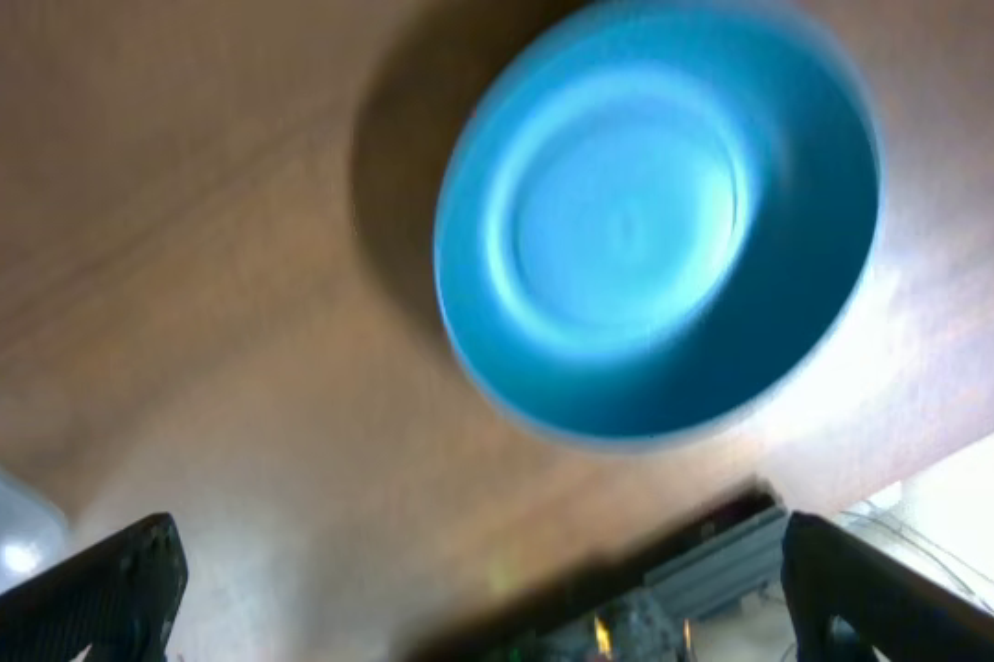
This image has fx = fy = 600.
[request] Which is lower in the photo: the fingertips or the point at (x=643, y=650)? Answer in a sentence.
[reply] In the photo, the point at (x=643, y=650) appears lower than the fingertips.
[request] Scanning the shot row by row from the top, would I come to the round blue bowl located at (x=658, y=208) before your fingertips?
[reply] Yes.
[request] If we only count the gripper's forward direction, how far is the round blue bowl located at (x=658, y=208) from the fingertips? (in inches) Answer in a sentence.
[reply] Moving straight along its axis, the tool tip reaches the level of the round blue bowl located at (x=658, y=208) after 9 in.
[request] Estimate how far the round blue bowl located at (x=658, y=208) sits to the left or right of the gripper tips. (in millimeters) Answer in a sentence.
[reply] Compared with the fingertips, the round blue bowl located at (x=658, y=208) sits off to the side by 92 mm right.
